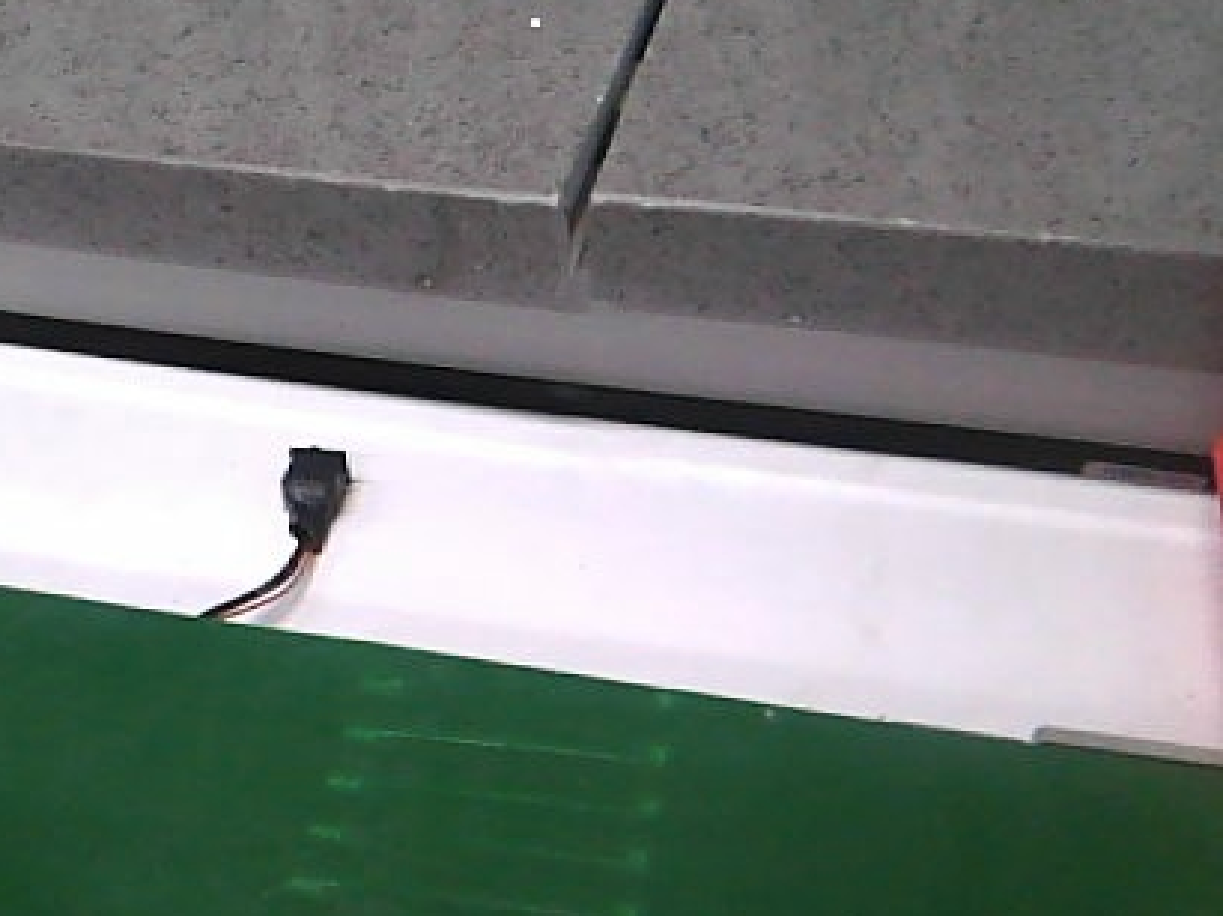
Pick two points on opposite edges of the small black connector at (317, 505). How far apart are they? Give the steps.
Physical size ≈ 3.7 cm
Edge pixels: (317, 449), (317, 550)
Size in pixels = 550 - 449 = 101 px
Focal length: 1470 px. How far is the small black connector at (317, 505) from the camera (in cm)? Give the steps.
Depth = focal length * physical size / size in pixels = 1470 * 3.7 / 101 = 53.9 cm
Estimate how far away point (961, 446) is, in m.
0.52
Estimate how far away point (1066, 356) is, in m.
0.46
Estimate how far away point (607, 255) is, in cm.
47.0
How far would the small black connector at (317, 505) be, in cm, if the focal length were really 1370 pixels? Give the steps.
Depth = focal length * physical size / size in pixels = 1370 * 3.7 / 101 = 50.2 cm
